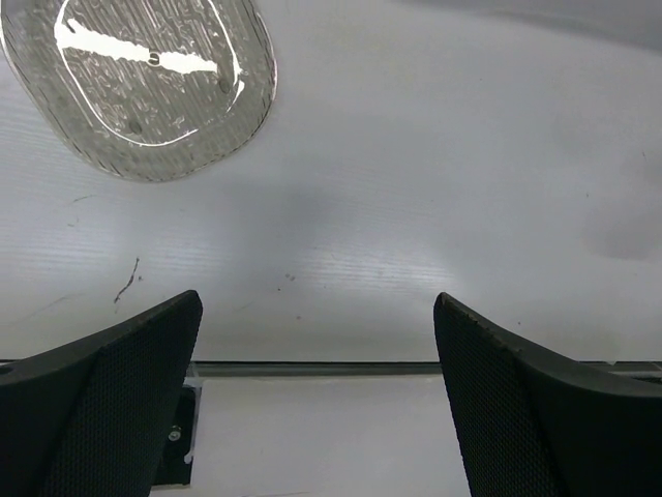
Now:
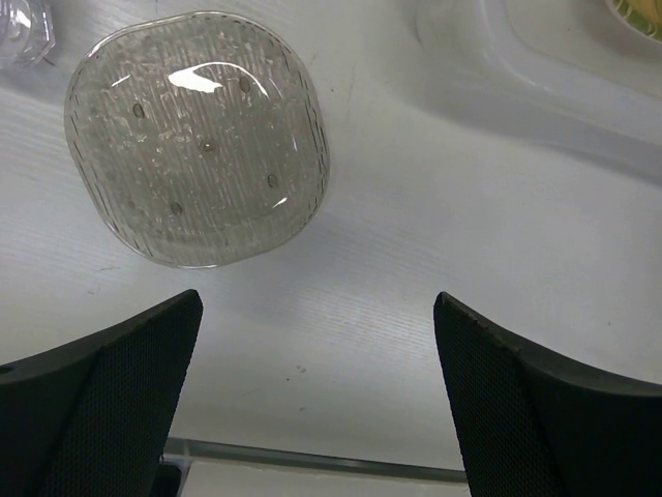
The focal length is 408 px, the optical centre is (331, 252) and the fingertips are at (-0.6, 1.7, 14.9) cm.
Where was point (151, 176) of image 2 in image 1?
[103, 98]
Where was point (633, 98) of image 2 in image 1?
out of view
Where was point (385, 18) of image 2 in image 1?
out of view
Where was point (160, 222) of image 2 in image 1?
[122, 144]
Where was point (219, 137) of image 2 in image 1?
[163, 47]
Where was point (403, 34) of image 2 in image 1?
out of view
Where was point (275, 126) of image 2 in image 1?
[216, 26]
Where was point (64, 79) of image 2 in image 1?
out of view
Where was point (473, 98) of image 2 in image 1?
out of view
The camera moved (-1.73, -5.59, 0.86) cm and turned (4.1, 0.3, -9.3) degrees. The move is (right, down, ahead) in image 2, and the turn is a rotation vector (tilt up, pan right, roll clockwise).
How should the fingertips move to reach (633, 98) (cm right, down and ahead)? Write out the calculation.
Same point in image 1: out of view, so can't triangulate
Estimated depth ≈ 18.2 cm
Right of the camera ≈ 13.7 cm
Down from the camera ≈ -6.9 cm
From the fingertips = (right, down, depth) - fingertips = (13.7, -6.9, 18.2) - (-0.6, 1.7, 14.9) = (14.3, -8.6, 3.3) cm
Would the fingertips close on that exact spot? no
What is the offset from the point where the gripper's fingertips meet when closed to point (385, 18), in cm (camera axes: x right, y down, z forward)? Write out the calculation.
Same point in image 1: out of view, so can't triangulate
Estimated depth ≈ 25.8 cm
Right of the camera ≈ 3.5 cm
Down from the camera ≈ -15.0 cm
From the fingertips = (right, down, depth) - fingertips = (3.5, -15.0, 25.8) - (-0.6, 1.7, 14.9) = (4.1, -16.7, 10.9) cm
Would the fingertips close on that exact spot? no
